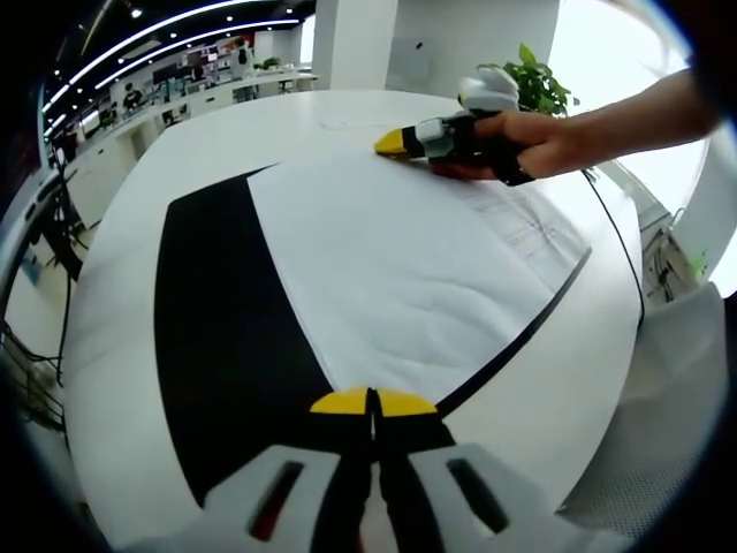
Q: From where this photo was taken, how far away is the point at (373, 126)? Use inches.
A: ~16.5 inches
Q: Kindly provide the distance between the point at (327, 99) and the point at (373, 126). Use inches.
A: ~13.7 inches
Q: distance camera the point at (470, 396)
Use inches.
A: ~4.9 inches
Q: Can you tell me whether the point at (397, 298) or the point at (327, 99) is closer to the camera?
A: The point at (397, 298)
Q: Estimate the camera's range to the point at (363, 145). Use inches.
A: ~12.6 inches
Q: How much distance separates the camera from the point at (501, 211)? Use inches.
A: ~9.5 inches
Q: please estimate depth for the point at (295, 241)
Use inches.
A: ~7.3 inches
